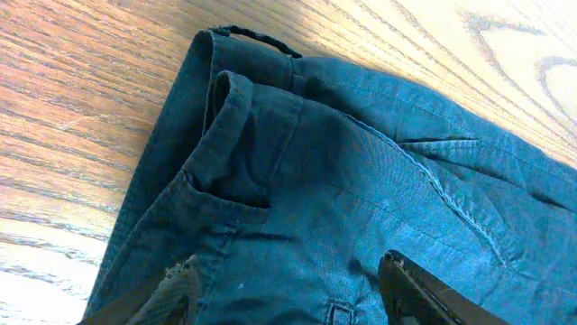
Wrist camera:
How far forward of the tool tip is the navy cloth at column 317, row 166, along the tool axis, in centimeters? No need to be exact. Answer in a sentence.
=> Along the gripper's pointing direction, the navy cloth at column 317, row 166 lies ahead of the fingertips by 8 cm.
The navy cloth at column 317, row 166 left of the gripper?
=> No.
